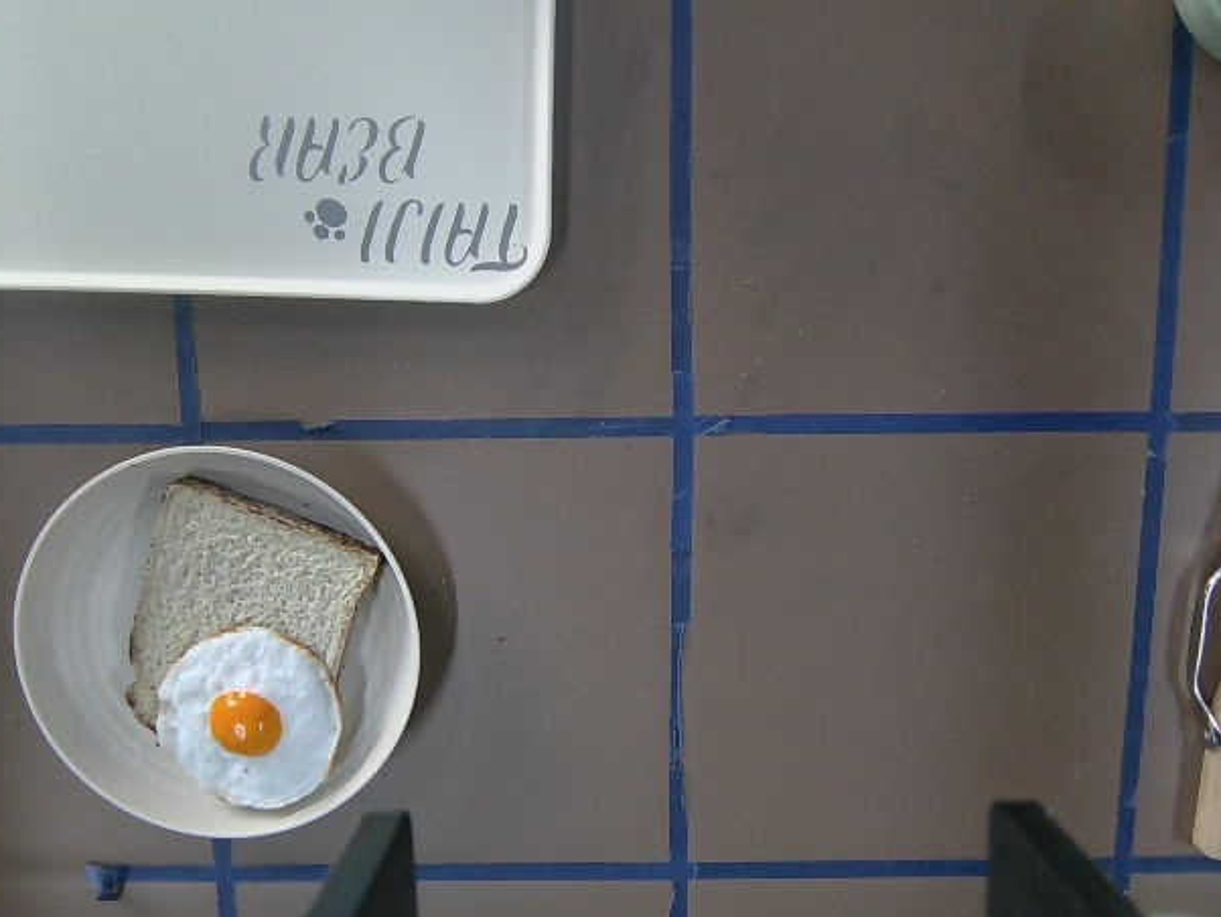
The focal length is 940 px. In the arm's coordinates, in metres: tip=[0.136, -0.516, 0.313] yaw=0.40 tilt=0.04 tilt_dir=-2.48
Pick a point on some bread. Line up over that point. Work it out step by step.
Bread: pixel (236, 558)
Where the gripper would land: (673, 537)
Offset right in the picture ≈ -0.213 m
Offset up in the picture ≈ -0.005 m
Picture right, in the arm's axes = (cos(yaw), sin(yaw)) = (cos(0.40), sin(0.40)) = (0.921, 0.389)
Picture up, in the arm's axes = (-sin(yaw), cos(yaw)) = (-0.389, 0.921)
Move = offset right × picture right + offset up × picture up = -0.213 × (0.921, 0.389) + (-0.005) × (-0.389, 0.921) = (-0.194, -0.087) m
New position = tip + move = (0.136, -0.516) + (-0.194, -0.087) = (-0.058, -0.603) m
Distance to move = √((-0.194)² + (-0.087)²) = 0.213 m
Lined up before the move (within 0.02 m)? 0.213 ≥ 0.02, so no
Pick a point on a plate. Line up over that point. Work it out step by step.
Plate: pixel (82, 577)
Where the gripper would land: (673, 537)
Offset right in the picture ≈ -0.296 m
Offset up in the picture ≈ -0.015 m
Picture right, in the arm's axes = (cos(yaw), sin(yaw)) = (cos(0.40), sin(0.40)) = (0.921, 0.389)
Picture up, in the arm's axes = (-sin(yaw), cos(yaw)) = (-0.389, 0.921)
Move = offset right × picture right + offset up × picture up = -0.296 × (0.921, 0.389) + (-0.015) × (-0.389, 0.921) = (-0.267, -0.129) m
New position = tip + move = (0.136, -0.516) + (-0.267, -0.129) = (-0.131, -0.645) m
Distance to move = √((-0.267)² + (-0.129)²) = 0.297 m
Lined up before the move (within 0.02 m)? 0.297 ≥ 0.02, so no
